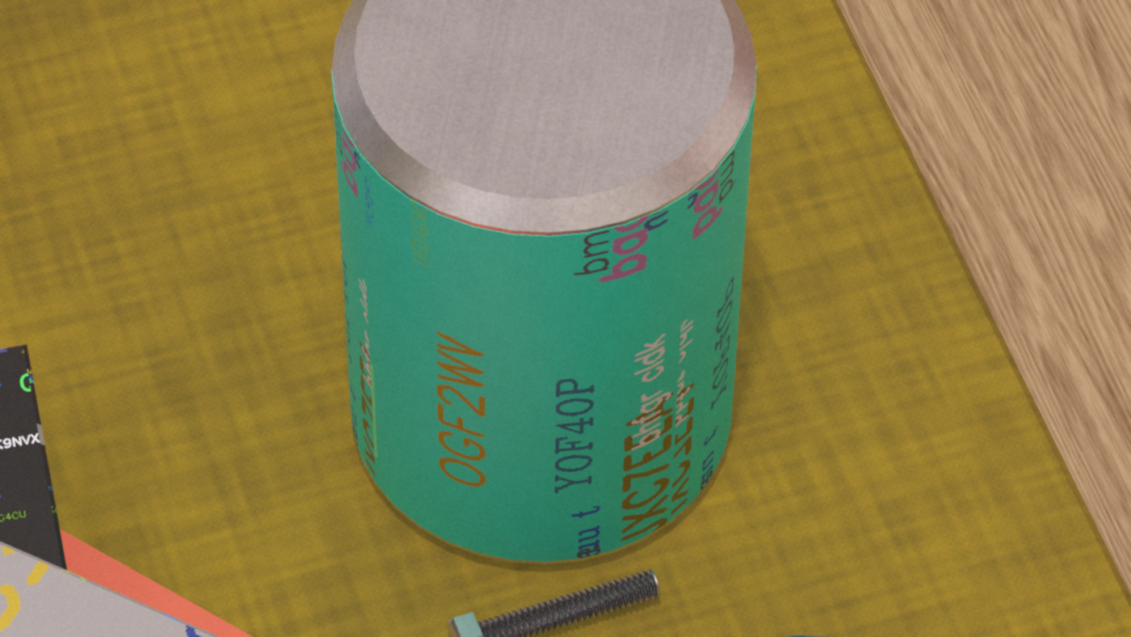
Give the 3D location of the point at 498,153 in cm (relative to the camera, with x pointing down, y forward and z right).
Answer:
(-2.8, 69.4, -1.1)

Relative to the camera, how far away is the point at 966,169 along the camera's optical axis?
163.6 cm

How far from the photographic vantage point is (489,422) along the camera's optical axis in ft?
2.415

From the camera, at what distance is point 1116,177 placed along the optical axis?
64.35 inches

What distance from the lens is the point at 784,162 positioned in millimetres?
835

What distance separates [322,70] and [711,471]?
132 mm

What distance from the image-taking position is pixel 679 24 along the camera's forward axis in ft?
2.336

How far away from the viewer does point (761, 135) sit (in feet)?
2.754

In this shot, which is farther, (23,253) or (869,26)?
(869,26)

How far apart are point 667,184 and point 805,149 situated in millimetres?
148

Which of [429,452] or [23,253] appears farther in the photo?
[23,253]

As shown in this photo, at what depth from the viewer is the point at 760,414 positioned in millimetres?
797

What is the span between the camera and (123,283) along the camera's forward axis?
0.815m

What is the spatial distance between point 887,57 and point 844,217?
2.794 ft

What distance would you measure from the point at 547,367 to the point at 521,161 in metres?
0.045

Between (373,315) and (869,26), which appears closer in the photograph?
(373,315)

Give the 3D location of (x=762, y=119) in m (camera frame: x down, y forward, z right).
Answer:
(-0.041, 0.842, 0.041)
